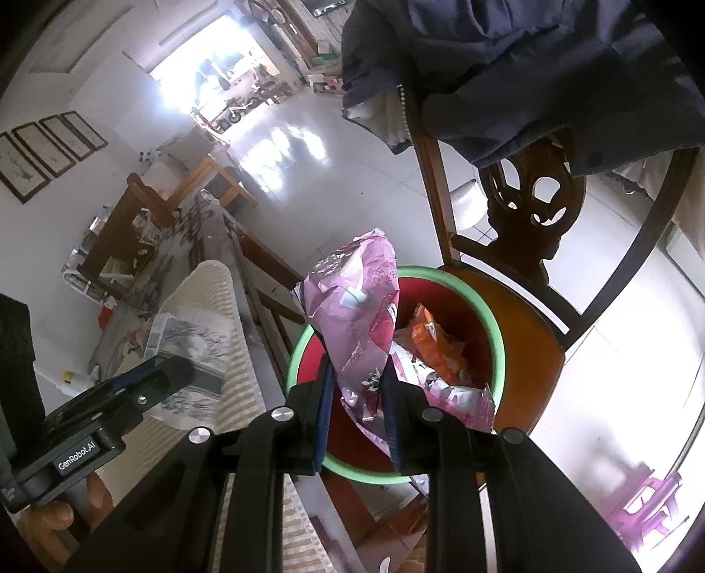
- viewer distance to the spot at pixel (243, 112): 160.4 inches.
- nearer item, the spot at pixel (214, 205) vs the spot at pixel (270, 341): The spot at pixel (270, 341).
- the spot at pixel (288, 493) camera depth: 7.0 inches.
